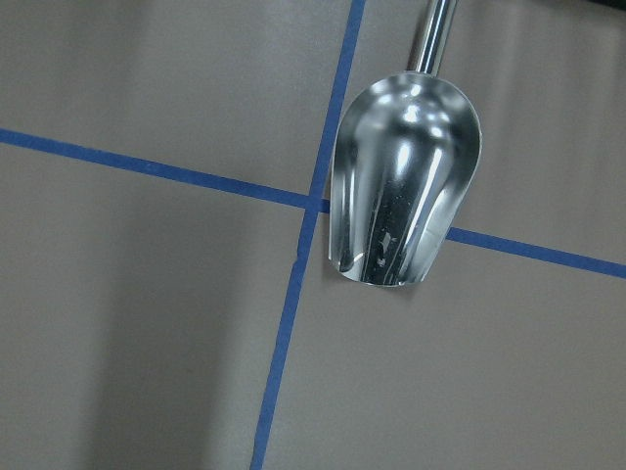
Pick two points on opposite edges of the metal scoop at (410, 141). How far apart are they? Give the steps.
Physical span ~ 9.4 cm
Opposite edges: (338, 131), (479, 151)
Span in pixels = sqrt((479 - 338)**2 + (151 - 131)**2) = 142 px
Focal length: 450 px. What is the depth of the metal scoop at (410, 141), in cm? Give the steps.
Distance = focal length * physical span / span in pixels = 450 * 9.4 / 142 = 29.8 cm
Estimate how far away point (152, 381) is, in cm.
32.6
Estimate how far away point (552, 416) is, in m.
0.340
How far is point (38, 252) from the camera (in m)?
0.323
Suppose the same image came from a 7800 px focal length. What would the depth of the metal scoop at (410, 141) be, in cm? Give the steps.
Distance = focal length * physical span / span in pixels = 7800 * 9.4 / 142 = 516.3 cm
